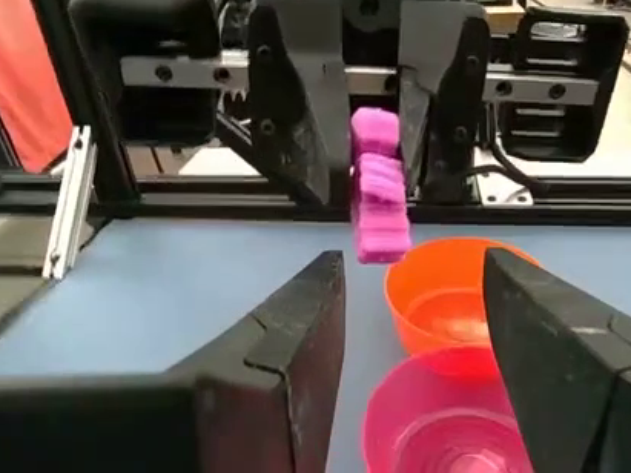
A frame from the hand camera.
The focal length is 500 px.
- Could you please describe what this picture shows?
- A wrist-camera view shows dark gripper fingers in the foreground, another robot gripper holding a pink blocky object, and an orange bowl and a pink bowl on a blue surface.
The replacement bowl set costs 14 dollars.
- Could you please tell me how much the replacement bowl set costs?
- 14 dollars
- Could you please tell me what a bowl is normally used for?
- It is normally used for holding food or other small items.
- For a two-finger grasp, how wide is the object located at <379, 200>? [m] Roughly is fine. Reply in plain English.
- My estimate is 0.01 m.
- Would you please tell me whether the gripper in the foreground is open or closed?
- It is open.
